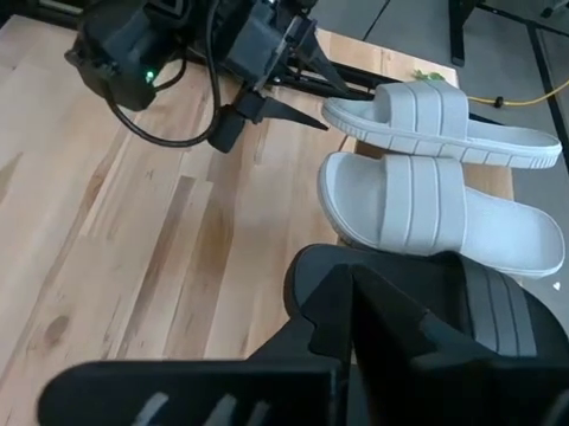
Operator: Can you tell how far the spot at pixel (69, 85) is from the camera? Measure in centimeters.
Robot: Looks like 58.0 centimeters.
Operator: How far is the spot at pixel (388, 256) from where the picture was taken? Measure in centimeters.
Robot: Approximately 32.5 centimeters.
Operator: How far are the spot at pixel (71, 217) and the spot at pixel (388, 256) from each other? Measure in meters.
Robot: Somewhere around 0.381 meters.
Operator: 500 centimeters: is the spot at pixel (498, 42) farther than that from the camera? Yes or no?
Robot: no
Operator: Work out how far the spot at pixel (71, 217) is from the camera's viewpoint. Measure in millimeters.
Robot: 483 millimeters, roughly.
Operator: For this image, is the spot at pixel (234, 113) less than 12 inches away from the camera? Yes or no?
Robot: no
